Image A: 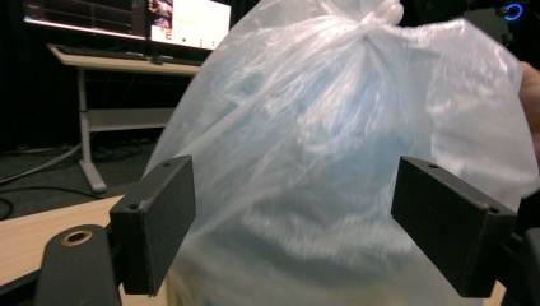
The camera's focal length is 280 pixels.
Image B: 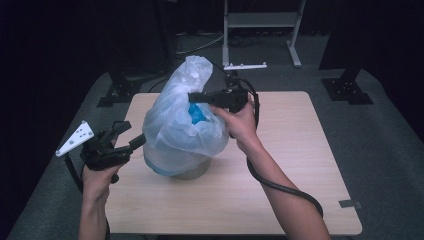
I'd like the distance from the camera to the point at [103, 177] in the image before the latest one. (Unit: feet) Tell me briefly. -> Estimated at 6.0 feet.
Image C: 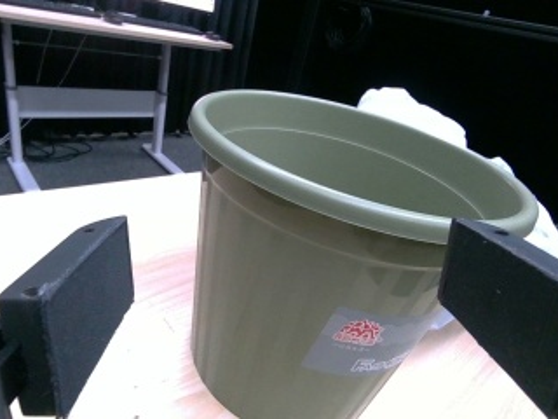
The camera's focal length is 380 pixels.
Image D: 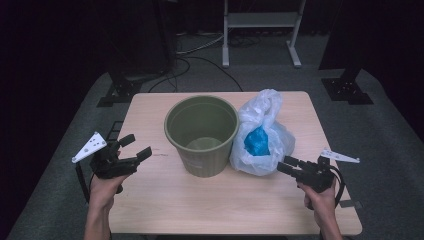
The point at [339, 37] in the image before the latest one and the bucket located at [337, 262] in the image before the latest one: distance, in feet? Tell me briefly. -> Around 5.7 feet.
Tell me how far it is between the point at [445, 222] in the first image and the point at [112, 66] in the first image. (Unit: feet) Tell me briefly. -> Around 5.7 feet.
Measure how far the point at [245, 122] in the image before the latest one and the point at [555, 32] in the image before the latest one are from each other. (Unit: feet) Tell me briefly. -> That's roughly 4.1 feet.
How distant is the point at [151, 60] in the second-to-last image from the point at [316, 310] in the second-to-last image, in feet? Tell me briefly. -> Around 7.6 feet, point to point.
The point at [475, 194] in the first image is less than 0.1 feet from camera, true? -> No
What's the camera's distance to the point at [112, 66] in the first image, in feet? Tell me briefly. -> I'd estimate 4.9 feet.
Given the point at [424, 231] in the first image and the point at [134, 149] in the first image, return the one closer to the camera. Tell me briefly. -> The point at [424, 231] in the first image is in front.
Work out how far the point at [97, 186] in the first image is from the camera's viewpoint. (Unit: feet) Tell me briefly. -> 5.5 feet, roughly.
